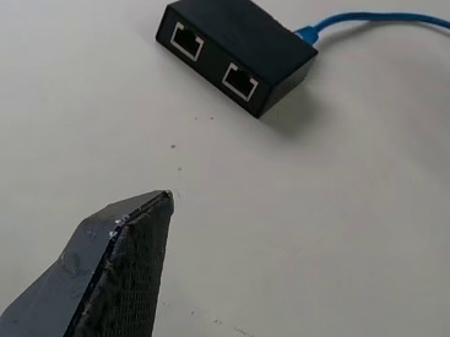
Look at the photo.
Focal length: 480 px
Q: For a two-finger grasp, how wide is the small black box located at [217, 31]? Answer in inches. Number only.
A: 2.4
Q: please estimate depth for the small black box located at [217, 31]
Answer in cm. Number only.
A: 20.5
